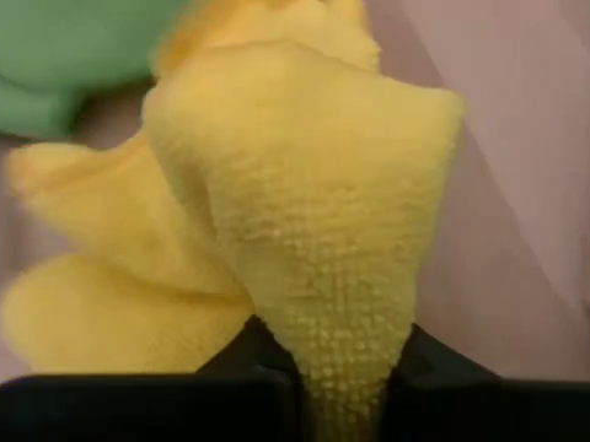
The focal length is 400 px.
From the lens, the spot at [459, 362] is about 6.2 centimeters away.
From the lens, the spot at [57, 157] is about 12.6 centimeters away.
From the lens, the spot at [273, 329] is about 7.1 centimeters away.
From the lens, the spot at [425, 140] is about 6.7 centimeters away.
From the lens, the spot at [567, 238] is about 12.4 centimeters away.
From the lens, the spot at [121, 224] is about 10.8 centimeters away.
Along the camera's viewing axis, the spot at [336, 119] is 6.7 centimeters out.
